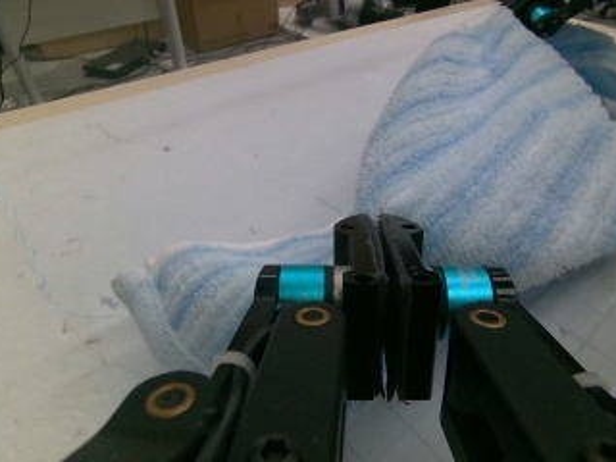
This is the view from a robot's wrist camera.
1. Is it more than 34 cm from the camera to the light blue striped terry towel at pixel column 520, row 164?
no
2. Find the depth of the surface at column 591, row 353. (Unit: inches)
6.1 in
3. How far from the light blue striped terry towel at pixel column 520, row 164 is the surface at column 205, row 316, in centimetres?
12.7 cm
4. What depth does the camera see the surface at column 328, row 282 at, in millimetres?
85 mm
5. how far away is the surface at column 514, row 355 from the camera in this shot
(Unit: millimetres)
60 mm
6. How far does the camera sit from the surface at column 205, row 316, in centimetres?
13.0 cm
